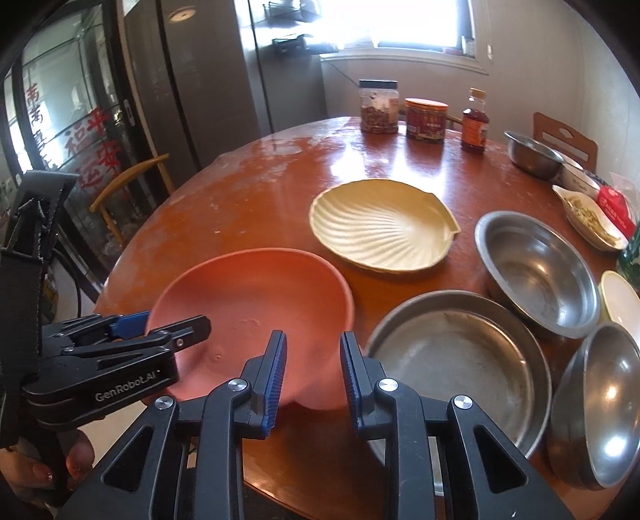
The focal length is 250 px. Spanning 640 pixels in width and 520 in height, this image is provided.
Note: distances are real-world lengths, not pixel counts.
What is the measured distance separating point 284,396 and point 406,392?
0.07 metres

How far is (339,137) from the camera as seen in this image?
515mm

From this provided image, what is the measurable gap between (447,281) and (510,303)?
0.07 meters

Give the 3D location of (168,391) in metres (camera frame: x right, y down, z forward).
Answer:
(-0.095, 0.076, 0.125)

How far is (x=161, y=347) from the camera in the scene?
0.10 metres

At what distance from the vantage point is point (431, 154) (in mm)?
413

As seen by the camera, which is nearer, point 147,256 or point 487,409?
point 487,409

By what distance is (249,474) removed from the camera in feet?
0.37

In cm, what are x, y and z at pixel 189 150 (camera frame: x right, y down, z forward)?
(-67.6, -66.4, 108.1)

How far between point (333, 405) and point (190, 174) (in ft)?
4.83

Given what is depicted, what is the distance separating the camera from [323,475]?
11.0 centimetres

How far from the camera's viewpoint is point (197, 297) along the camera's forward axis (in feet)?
0.63

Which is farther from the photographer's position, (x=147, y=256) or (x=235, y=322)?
(x=147, y=256)

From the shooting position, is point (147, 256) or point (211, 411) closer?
point (211, 411)

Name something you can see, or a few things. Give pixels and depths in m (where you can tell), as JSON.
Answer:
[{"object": "cream shell-shaped plate", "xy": [380, 228], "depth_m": 0.250}, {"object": "flat steel pan", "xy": [452, 360], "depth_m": 0.147}, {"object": "deeper steel bowl", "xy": [536, 272]}]

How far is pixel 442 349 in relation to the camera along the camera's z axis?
15.5 cm

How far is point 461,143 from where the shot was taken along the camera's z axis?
439mm

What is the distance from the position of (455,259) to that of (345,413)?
17.5 centimetres
